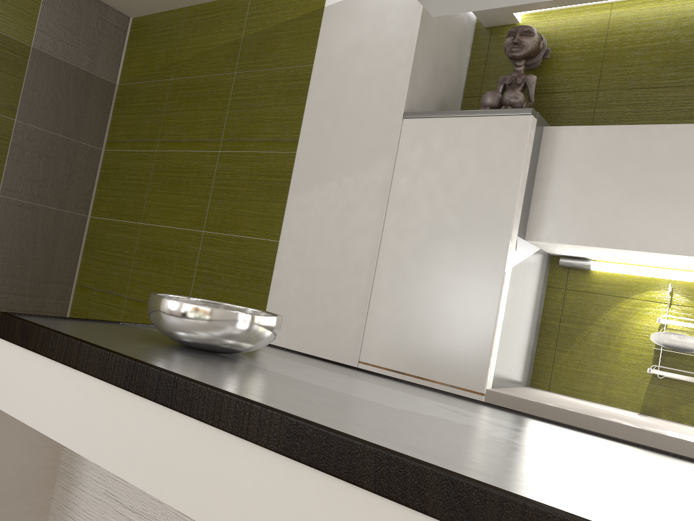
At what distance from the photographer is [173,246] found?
3.14 m

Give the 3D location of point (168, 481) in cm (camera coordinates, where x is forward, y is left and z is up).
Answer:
(95, 28, -35)

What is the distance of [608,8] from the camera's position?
250 cm

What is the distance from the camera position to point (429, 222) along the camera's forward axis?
7.53 ft

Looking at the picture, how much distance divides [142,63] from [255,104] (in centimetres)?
107

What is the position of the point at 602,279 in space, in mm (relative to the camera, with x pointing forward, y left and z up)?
(2347, -996, -75)

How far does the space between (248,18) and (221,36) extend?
0.20 meters

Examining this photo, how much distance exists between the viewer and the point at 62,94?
135 inches

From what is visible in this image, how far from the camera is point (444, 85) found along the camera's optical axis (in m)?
2.69

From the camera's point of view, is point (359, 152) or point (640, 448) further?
point (359, 152)

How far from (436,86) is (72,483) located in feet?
6.72

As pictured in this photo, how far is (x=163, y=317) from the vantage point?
4.25ft

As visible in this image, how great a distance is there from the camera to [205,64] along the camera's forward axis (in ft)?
10.6

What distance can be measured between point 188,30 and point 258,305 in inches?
66.6

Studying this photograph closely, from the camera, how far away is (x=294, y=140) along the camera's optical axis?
276cm

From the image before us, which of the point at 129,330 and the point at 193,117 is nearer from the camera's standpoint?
the point at 129,330

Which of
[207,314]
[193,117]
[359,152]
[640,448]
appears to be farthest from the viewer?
[193,117]

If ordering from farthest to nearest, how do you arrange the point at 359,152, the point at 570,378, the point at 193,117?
the point at 193,117
the point at 359,152
the point at 570,378

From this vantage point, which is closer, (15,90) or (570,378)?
(570,378)

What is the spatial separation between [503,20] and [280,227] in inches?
54.4

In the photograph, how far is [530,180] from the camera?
86.0 inches

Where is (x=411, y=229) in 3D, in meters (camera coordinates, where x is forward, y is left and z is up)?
(2.34, -0.25, 0.12)

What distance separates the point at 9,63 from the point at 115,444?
2892 millimetres
